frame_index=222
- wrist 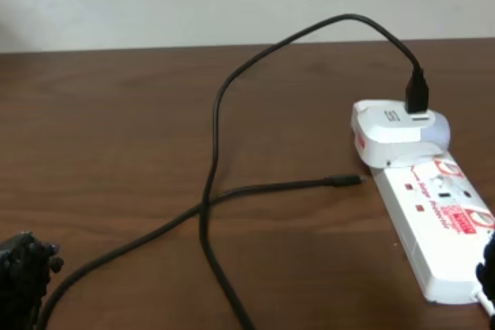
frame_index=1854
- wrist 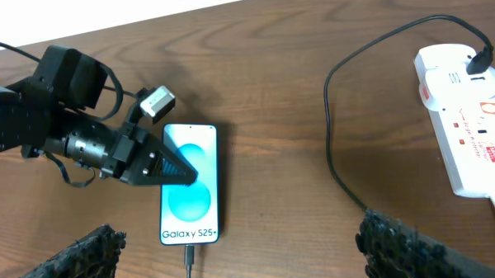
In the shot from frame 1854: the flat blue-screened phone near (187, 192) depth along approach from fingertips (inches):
8.5
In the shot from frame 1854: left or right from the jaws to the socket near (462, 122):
right
